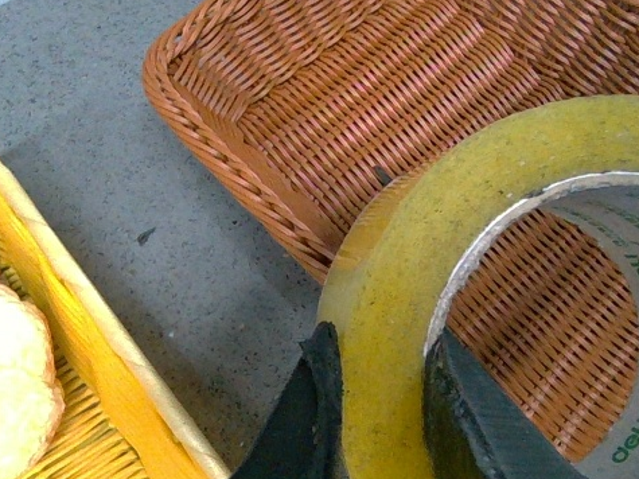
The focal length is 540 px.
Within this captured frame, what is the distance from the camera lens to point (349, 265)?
108 millimetres

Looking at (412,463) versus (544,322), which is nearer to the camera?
(412,463)

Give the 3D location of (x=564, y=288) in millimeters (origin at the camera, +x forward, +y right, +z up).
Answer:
(282, 130, -26)

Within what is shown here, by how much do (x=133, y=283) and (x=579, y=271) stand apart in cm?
24.2

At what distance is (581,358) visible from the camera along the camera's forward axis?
26.9 cm

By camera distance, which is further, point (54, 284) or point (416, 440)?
point (54, 284)

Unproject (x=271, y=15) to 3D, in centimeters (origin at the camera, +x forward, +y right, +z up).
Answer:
(30.9, -2.8, 12.8)

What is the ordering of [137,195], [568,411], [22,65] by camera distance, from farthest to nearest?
[22,65] → [137,195] → [568,411]

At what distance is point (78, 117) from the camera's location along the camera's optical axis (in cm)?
33.8

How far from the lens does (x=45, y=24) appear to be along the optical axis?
0.369 metres

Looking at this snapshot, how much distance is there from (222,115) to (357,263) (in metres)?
0.235

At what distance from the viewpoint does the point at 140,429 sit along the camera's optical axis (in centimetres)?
23.2

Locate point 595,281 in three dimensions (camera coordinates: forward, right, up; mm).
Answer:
(283, 147, -23)

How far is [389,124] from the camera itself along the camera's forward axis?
321 millimetres

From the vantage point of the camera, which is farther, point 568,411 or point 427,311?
point 568,411

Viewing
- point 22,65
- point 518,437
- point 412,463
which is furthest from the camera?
point 22,65

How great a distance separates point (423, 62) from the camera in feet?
1.105

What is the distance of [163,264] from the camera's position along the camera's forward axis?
300mm

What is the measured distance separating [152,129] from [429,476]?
0.293 meters

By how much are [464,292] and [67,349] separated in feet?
0.666

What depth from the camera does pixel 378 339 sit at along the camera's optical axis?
0.092m

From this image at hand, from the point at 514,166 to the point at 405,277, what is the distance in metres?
0.029

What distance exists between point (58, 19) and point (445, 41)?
0.263m
